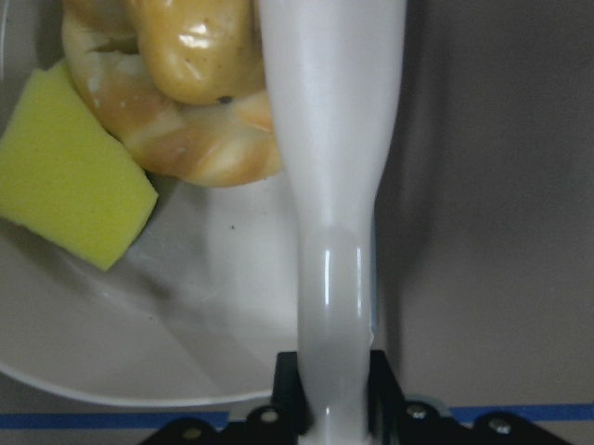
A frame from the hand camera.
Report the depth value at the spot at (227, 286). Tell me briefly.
Depth: 21.3 centimetres.

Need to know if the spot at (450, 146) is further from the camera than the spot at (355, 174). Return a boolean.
True

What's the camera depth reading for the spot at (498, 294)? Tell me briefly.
Maybe 20.8 centimetres.

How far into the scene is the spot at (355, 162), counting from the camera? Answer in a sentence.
It's about 11.7 centimetres away.

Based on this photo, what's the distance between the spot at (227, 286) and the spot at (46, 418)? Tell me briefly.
Straight line: 13.3 centimetres.

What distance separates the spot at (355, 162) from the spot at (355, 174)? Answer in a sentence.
I'd say 0.3 centimetres.

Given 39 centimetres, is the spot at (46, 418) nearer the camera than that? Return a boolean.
True

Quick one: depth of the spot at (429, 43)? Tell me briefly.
Roughly 18.5 centimetres.

